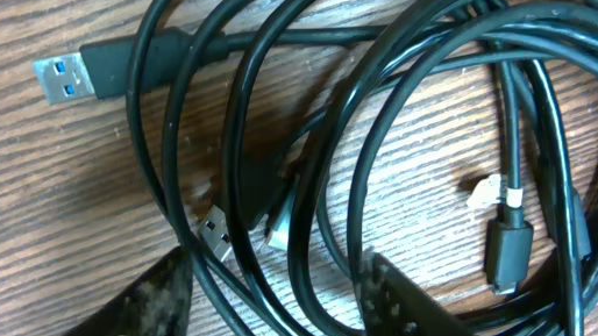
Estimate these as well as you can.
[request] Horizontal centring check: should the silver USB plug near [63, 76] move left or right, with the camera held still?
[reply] Right
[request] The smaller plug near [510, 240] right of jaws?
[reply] Yes
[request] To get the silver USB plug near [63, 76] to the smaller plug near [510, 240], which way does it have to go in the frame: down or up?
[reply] Down
